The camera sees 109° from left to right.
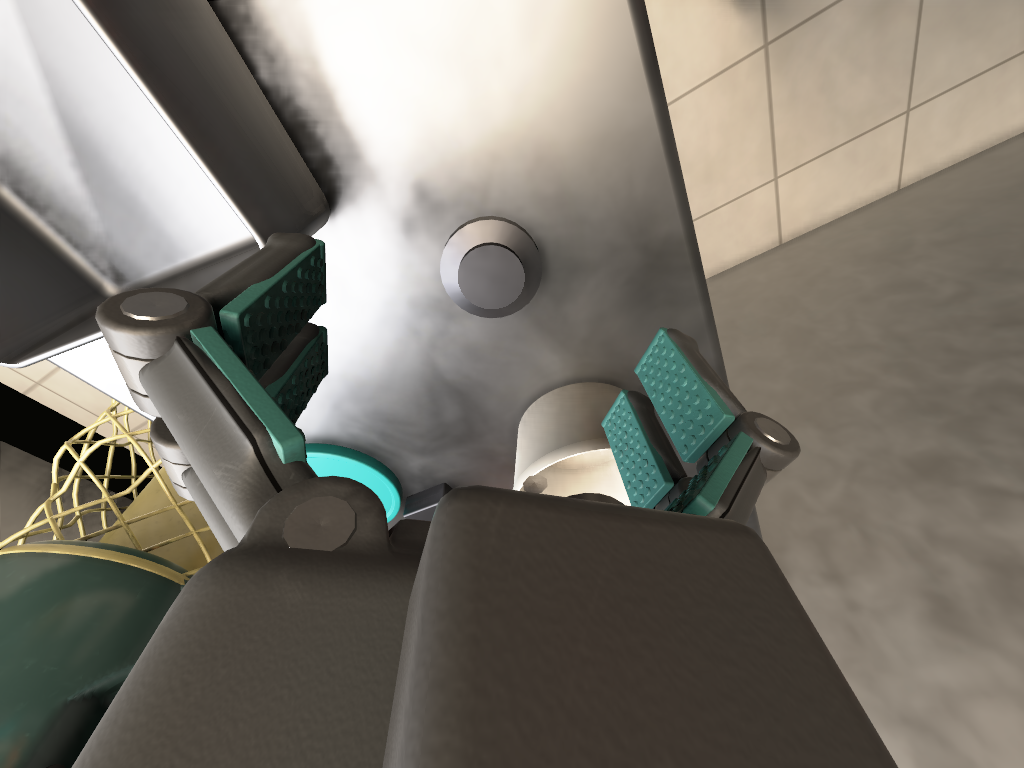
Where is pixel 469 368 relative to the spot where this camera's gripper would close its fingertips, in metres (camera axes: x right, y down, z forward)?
(-0.018, 0.003, 0.090)

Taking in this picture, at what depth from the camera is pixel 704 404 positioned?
0.341 feet

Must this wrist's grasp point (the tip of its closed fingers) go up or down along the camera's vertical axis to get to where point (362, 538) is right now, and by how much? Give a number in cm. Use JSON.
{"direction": "down", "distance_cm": 3.2}

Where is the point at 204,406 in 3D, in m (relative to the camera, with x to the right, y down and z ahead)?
(-0.049, 0.004, 0.059)

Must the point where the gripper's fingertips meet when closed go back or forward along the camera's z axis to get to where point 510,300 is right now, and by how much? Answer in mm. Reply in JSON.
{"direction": "forward", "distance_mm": 48}

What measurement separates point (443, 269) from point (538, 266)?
46 mm

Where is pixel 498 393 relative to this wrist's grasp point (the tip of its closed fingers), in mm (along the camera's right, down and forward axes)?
(-1, 19, 104)

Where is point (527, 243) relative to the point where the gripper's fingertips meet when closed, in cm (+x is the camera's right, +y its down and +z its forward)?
(1.5, -5.3, 3.7)

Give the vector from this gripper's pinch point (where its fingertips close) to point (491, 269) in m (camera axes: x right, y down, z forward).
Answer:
(-0.002, -0.041, 0.038)

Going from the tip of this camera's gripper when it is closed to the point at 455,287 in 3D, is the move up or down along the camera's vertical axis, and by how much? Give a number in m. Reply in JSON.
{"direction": "up", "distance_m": 0.035}

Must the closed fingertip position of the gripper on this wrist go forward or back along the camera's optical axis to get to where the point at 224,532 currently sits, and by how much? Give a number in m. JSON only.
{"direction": "back", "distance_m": 0.059}

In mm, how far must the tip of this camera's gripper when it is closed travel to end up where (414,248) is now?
79

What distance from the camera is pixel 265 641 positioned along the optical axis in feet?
0.11

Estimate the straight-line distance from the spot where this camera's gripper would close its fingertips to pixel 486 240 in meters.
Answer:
0.06

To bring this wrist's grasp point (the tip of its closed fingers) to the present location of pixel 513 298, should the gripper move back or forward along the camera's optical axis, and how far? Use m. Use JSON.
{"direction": "forward", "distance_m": 0.048}

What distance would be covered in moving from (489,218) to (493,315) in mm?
48

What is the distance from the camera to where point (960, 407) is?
2.015 ft

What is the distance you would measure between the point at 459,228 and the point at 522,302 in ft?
0.15

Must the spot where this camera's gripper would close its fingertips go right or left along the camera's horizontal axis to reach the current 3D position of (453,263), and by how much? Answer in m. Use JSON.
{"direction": "left", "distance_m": 0.020}

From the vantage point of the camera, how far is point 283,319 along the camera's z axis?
9.1 cm
